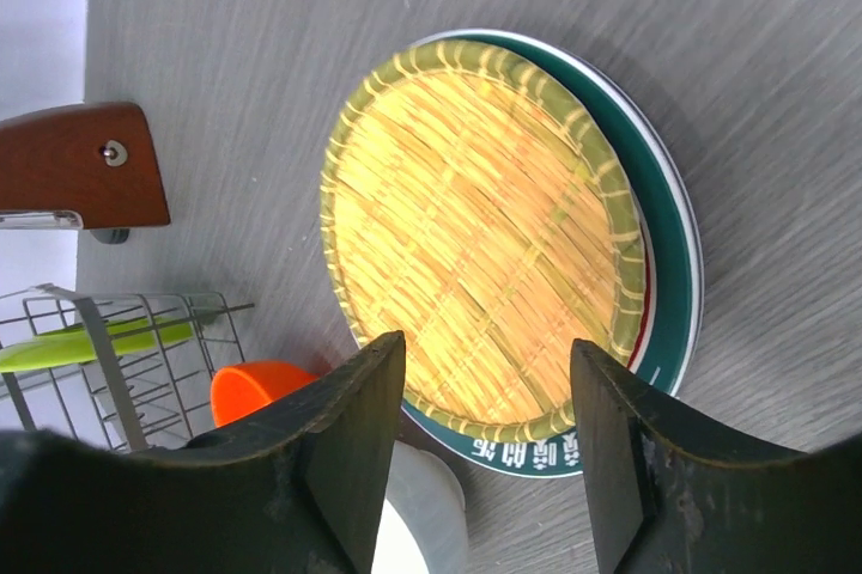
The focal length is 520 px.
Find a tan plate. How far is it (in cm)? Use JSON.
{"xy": [483, 242], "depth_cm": 23.4}
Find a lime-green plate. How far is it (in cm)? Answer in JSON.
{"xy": [60, 347], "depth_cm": 37.1}
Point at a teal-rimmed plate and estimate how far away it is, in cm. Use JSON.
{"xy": [542, 459], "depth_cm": 24.0}
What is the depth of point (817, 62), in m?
0.162
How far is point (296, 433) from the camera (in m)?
0.077
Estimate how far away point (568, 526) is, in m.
0.282
